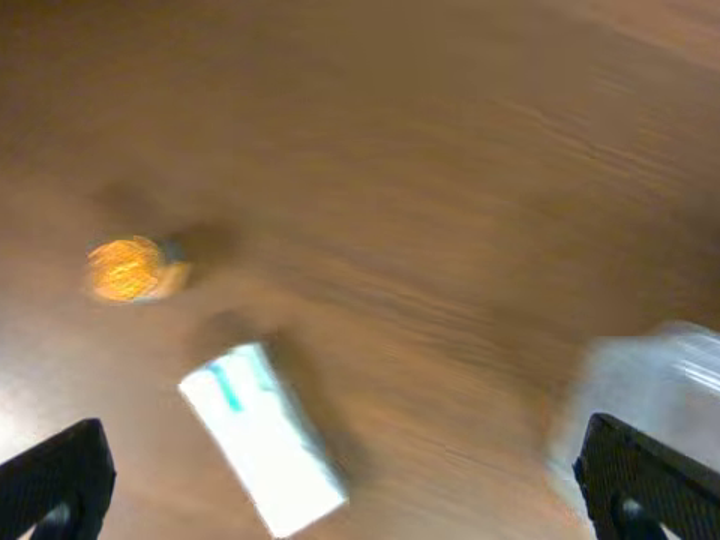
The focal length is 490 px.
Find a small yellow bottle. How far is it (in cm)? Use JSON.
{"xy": [128, 270], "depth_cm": 30.6}
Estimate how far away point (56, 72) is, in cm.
36.8
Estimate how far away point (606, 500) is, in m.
0.086
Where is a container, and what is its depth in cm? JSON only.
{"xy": [710, 393], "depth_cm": 34.9}
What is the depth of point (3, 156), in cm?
36.3
